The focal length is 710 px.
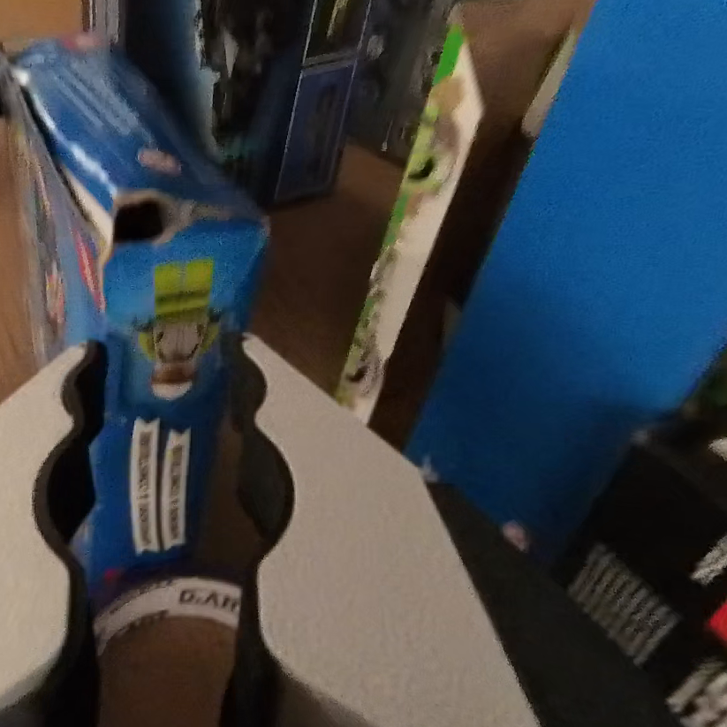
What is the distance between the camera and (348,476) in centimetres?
9.8

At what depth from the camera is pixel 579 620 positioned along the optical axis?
0.083 meters

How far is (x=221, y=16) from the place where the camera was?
1.268 ft

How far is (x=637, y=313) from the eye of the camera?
0.202 meters

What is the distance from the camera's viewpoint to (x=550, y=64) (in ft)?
1.081

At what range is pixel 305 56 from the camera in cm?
44.9

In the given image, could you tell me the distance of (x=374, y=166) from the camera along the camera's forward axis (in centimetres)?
60.5
